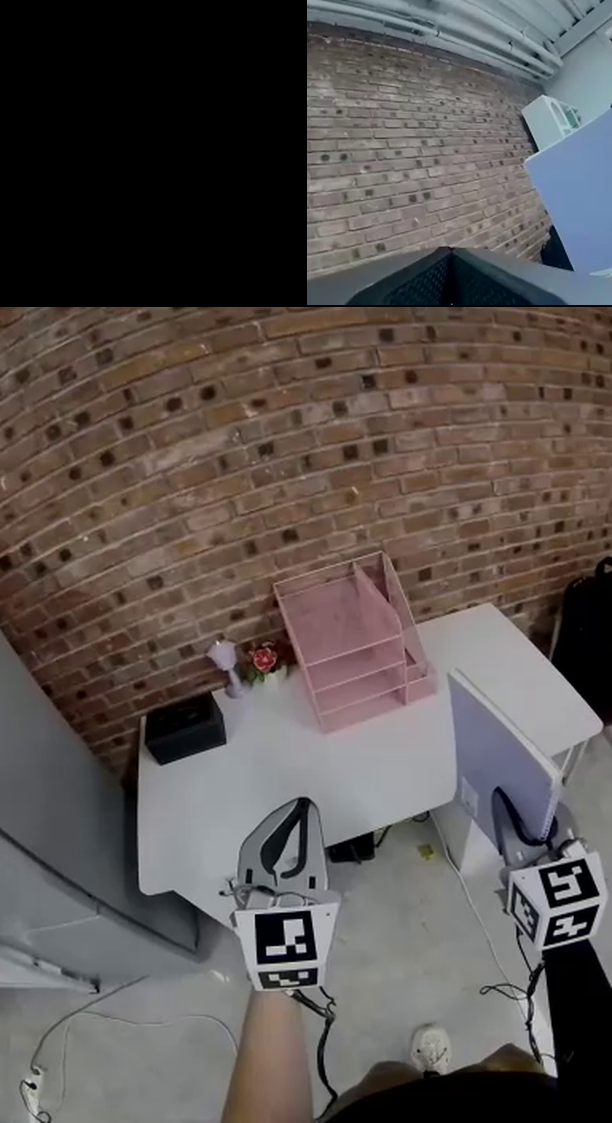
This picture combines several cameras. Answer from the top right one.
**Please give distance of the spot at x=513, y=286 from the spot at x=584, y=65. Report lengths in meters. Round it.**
The estimated distance from the spot at x=584, y=65 to the spot at x=513, y=286 is 3.12 m.

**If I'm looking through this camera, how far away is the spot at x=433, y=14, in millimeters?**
The spot at x=433, y=14 appears at a camera distance of 1265 mm.

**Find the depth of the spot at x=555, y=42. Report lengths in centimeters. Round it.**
From the lens, the spot at x=555, y=42 is about 255 cm away.

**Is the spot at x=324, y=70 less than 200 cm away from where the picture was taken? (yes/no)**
Yes.

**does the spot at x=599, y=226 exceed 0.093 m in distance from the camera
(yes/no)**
Yes.

